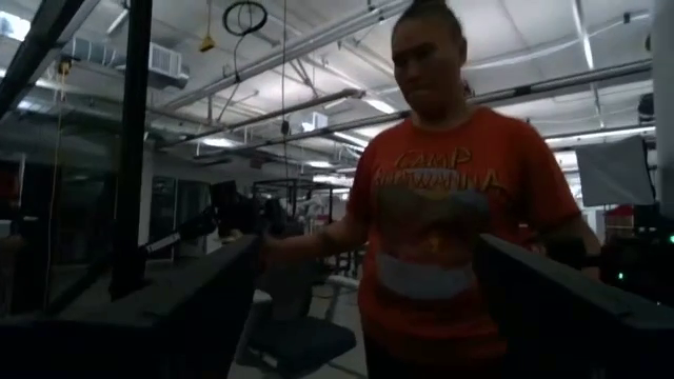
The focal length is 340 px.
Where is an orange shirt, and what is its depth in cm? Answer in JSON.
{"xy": [450, 184], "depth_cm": 65.1}
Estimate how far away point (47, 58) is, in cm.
313.3
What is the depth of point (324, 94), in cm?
426.5
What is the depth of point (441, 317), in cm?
69.0
